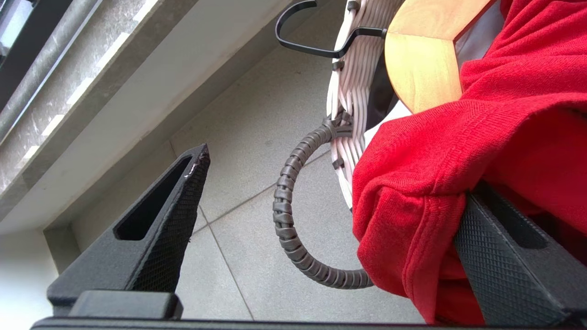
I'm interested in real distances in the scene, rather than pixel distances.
Measured point to point, the spot at (124, 34) and the spot at (214, 215) are 44 centimeters apart.
Measured point to point, the spot at (45, 175) and the spot at (390, 49) are 70 centimeters apart.
Measured point to point, the spot at (379, 75) and the spot at (207, 56) are 35 centimeters apart.
